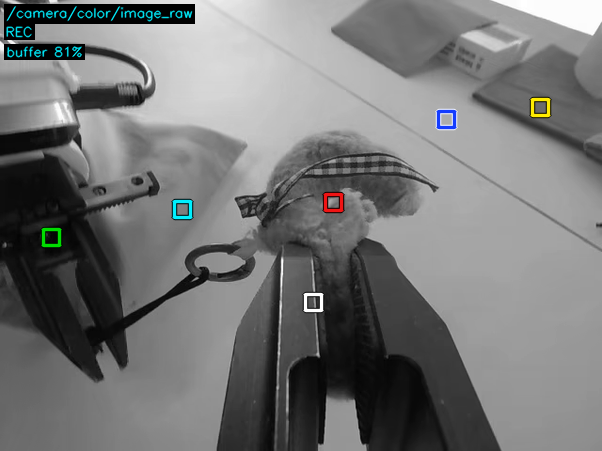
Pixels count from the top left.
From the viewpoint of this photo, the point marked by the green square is 0.167m away.
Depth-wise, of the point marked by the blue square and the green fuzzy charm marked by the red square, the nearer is the green fuzzy charm marked by the red square.
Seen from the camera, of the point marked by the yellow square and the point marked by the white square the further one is the point marked by the yellow square.
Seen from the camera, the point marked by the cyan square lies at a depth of 0.267m.
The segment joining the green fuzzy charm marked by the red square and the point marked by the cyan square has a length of 0.198m.
